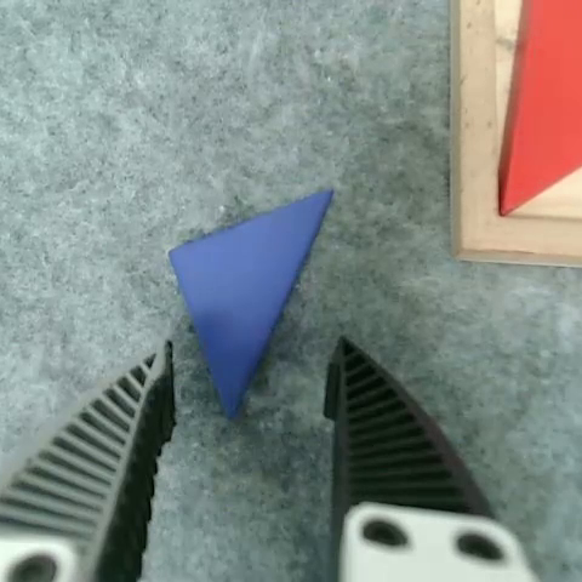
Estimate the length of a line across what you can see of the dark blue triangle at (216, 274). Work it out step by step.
Real size ≈ 2.9 cm
Edge pixels: (170, 253), (285, 305)
Size in the image = √((285 − 170)² + (305 − 253)²) = 126 px
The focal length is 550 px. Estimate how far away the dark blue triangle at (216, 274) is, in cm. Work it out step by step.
Depth = focal length × real size ÷ size in the image = 550 × 2.9 ÷ 126 = 12.7 cm
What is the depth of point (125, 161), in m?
0.137
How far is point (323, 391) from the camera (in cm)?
13.1
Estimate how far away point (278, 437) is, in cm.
13.0
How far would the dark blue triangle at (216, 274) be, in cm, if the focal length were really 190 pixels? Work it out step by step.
Depth = focal length × real size ÷ size in the image = 190 × 2.9 ÷ 126 = 4.4 cm
